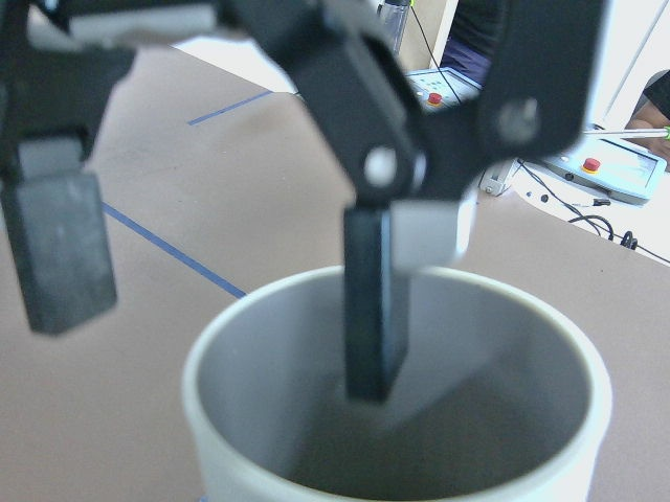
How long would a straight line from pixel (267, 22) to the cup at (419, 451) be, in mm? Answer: 119
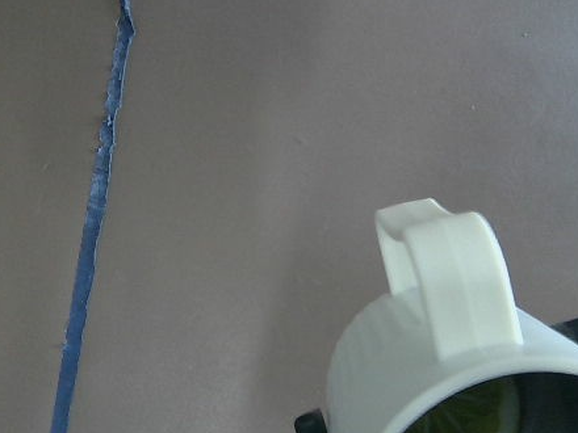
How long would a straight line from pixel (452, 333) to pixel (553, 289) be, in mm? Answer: 343
